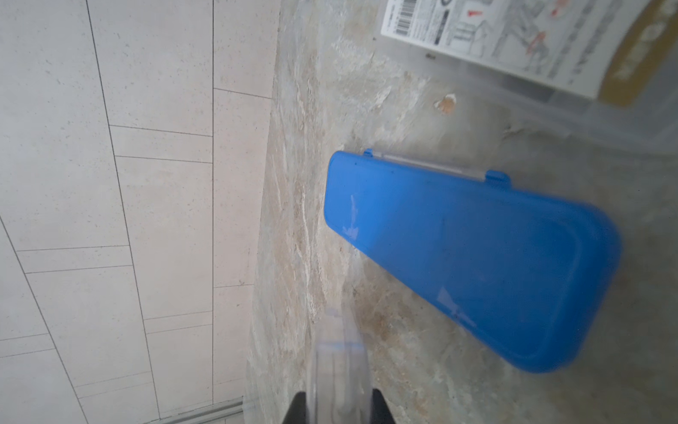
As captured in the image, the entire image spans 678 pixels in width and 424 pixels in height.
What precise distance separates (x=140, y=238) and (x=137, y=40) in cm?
24.2

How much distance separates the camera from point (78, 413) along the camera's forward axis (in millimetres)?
532

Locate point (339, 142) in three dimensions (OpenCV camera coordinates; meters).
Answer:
(0.000, -0.048, 0.225)

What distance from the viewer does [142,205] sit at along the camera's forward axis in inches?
15.91

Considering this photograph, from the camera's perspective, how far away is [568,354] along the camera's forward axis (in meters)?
0.083

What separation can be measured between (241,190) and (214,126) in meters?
0.092

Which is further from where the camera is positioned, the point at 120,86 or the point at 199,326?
the point at 199,326

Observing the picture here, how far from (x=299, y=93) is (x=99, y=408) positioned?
27.29 inches

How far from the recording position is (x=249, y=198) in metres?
0.456

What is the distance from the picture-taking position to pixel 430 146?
0.445ft

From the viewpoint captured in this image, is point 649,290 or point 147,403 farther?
point 147,403

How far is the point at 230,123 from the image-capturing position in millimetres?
402

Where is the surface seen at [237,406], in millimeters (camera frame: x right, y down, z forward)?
(-260, 463, 693)

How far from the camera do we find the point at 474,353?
116 mm

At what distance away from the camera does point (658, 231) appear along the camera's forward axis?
71 mm

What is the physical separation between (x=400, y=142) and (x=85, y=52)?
369 millimetres

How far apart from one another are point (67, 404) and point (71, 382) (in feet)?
0.213

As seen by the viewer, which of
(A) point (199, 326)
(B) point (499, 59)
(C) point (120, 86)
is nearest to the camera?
(B) point (499, 59)

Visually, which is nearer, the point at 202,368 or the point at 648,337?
the point at 648,337

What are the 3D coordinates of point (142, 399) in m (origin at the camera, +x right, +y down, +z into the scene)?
(-0.412, 0.367, 0.566)

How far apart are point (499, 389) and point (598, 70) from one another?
0.100 metres

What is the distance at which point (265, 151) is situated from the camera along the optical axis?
43.3 cm

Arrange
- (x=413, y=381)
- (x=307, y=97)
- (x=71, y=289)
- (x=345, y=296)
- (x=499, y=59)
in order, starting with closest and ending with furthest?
(x=499, y=59) → (x=413, y=381) → (x=345, y=296) → (x=307, y=97) → (x=71, y=289)
